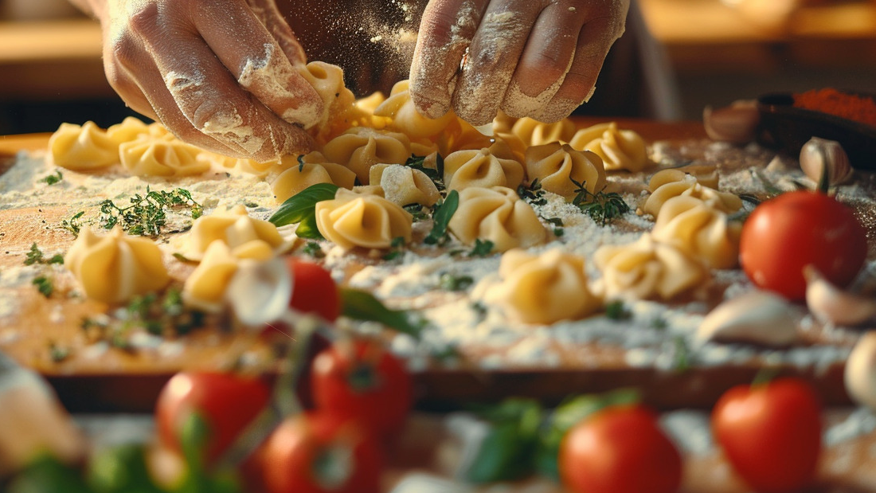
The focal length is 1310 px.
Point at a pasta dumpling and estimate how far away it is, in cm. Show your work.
Location: (646, 271)
Endpoints: (600, 271), (707, 270)
Apparent size = sqrt((707 - 600)^2 + (271 - 270)^2) = 107 px
True size ≈ 3.7 cm
Depth = focal length * true size / apparent size = 1310 * 3.7 / 107 = 45.3 cm
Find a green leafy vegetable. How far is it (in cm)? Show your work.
Location: (304, 209)
Endpoints: (275, 224), (334, 185)
Apparent size = sqrt((334 - 275)^2 + (224 - 185)^2) = 71 px
True size ≈ 2.9 cm
Depth = focal length * true size / apparent size = 1310 * 2.9 / 71 = 53.5 cm
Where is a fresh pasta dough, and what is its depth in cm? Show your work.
Location: (233, 236)
Endpoints: (181, 236), (291, 240)
Apparent size = sqrt((291 - 181)^2 + (240 - 236)^2) = 110 px
True size ≈ 4.2 cm
Depth = focal length * true size / apparent size = 1310 * 4.2 / 110 = 50.0 cm
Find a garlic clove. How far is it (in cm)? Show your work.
Location: (752, 321)
Endpoints: (699, 324), (796, 318)
Apparent size = sqrt((796 - 699)^2 + (324 - 318)^2) = 97 px
True size ≈ 3.1 cm
Depth = focal length * true size / apparent size = 1310 * 3.1 / 97 = 41.9 cm
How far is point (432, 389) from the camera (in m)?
0.417
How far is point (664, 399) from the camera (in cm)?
41.7
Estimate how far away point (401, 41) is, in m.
0.588
